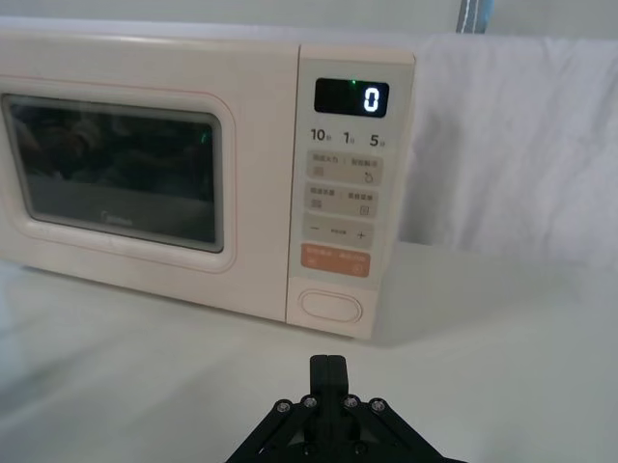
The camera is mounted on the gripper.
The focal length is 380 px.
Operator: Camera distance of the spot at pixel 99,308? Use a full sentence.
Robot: From the viewpoint of this photo, the spot at pixel 99,308 is 0.39 m away.
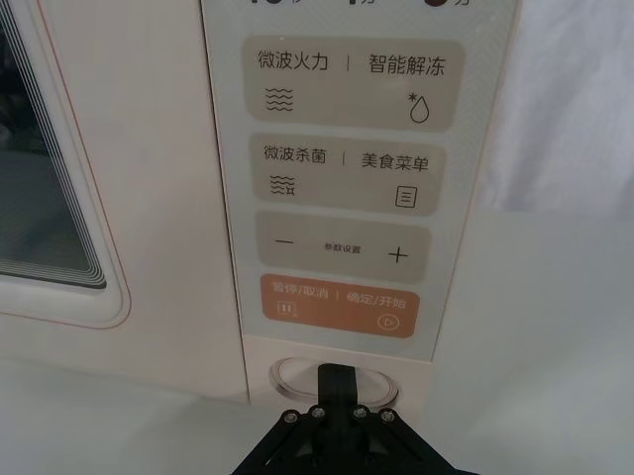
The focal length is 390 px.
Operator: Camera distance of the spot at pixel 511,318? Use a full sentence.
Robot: From the viewpoint of this photo, the spot at pixel 511,318 is 0.27 m away.
